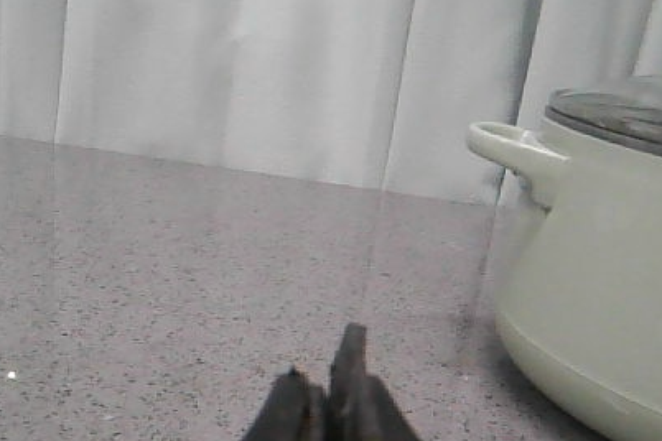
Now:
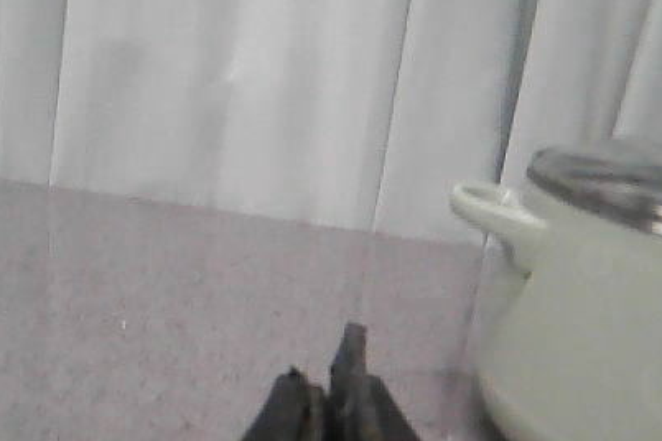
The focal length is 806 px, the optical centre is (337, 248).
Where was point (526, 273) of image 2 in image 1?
[546, 208]
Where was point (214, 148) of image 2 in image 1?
[221, 105]
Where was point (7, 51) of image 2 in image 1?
[10, 4]
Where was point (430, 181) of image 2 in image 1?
[440, 138]
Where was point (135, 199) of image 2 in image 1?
[141, 157]
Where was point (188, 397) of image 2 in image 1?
[201, 337]
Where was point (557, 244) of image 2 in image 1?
[581, 174]
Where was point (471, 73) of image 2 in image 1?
[483, 26]
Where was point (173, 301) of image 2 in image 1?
[183, 250]
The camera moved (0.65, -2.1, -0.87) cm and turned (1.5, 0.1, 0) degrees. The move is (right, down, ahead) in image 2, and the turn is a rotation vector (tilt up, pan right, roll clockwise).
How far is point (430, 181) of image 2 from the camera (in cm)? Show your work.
Same point in image 1: (440, 138)
Lens distortion: small
With the camera's turn undone = (440, 138) rotated by (-1.5, -0.1, 0) degrees = (438, 159)
Shift in y = 159 - 181 = -22 px
Pixels from centre = 159 - 248 = -89 px
Depth = (focal length * move down - pixels from centre * move ahead) / shift = (806 * (-2.1) - (-89) * (-0.87)) / (-22) = (-1692.6 - 77.43) / (-22) = -1770.03 / (-22) = 80.5 cm
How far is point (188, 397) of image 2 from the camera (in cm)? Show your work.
Same point in image 1: (201, 337)
Lens distortion: small
With the camera's turn undone = (201, 337) rotated by (-1.5, -0.1, 0) degrees = (199, 358)
Shift in y = 358 - 397 = -39 px
Pixels from centre = 358 - 248 = 110 px
Depth = (focal length * move down - pixels from centre * move ahead) / shift = (806 * (-2.1) - 110 * (-0.87)) / (-39) = (-1692.6 - (-95.7)) / (-39) = -1596.9 / (-39) = 40.9 cm
